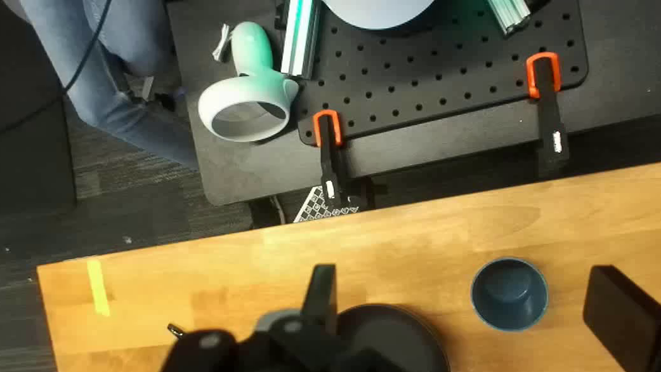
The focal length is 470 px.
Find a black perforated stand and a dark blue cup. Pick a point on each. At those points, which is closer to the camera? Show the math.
Black perforated stand: pixel (445, 70), depth ≈ 48.4 cm
Dark blue cup: pixel (510, 289), depth ≈ 55.6 cm
Compare the depths: 48.4 < 55.6
Closer: black perforated stand
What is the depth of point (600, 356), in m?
0.54
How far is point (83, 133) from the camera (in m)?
1.63
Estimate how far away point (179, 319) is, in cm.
69.1
